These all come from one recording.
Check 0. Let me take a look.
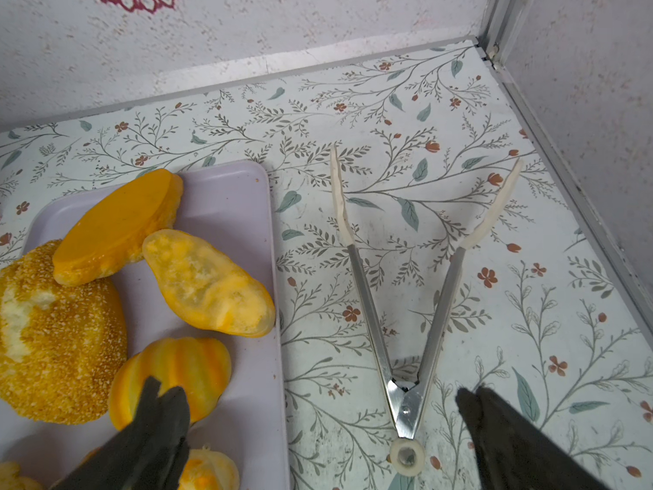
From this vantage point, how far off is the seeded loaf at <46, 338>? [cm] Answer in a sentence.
The seeded loaf at <46, 338> sits about 22.8 cm away.
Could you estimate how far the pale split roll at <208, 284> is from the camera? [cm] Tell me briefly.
Maybe 24.5 cm.
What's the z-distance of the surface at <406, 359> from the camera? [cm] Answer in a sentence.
The surface at <406, 359> sits about 24.2 cm away.
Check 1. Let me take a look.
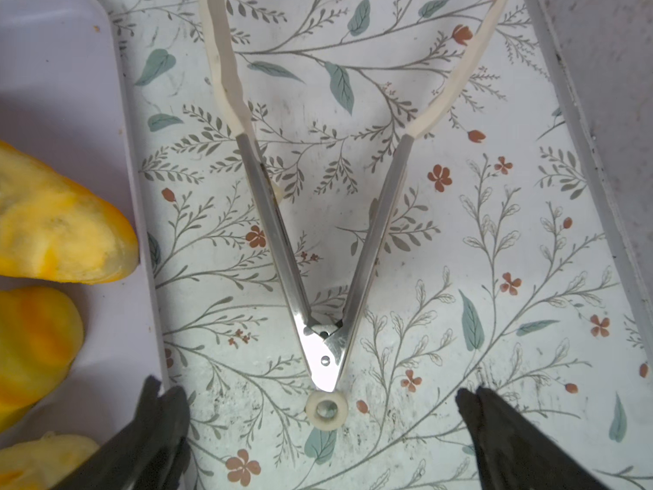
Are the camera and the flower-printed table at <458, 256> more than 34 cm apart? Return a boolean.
false
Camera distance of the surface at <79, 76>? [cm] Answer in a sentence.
Its depth is about 19.8 cm.
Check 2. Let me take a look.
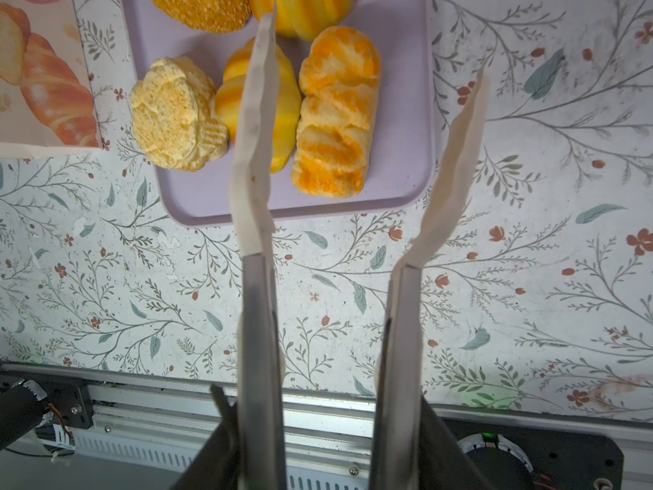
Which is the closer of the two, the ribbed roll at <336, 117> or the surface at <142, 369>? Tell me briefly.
Should be the ribbed roll at <336, 117>.
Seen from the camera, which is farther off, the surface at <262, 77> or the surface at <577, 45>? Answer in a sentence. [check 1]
The surface at <577, 45> is the more distant one.
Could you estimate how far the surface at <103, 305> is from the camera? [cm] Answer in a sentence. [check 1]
Its depth is about 17.9 cm.
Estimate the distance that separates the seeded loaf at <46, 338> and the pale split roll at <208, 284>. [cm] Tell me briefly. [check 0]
Somewhere around 12.3 cm.
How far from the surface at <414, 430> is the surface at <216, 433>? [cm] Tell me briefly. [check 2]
Straight line: 4.9 cm.
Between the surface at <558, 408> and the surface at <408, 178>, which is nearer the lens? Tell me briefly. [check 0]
The surface at <558, 408>, by the look of it.
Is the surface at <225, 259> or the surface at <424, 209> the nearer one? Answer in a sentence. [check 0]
The closer one is the surface at <225, 259>.
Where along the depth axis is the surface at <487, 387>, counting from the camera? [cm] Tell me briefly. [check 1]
17.9 cm.
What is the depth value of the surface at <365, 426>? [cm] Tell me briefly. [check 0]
About 22.6 cm.
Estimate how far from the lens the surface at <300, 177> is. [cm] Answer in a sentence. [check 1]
I'd estimate 19.5 cm.
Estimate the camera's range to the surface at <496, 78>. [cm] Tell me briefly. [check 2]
21.3 cm.
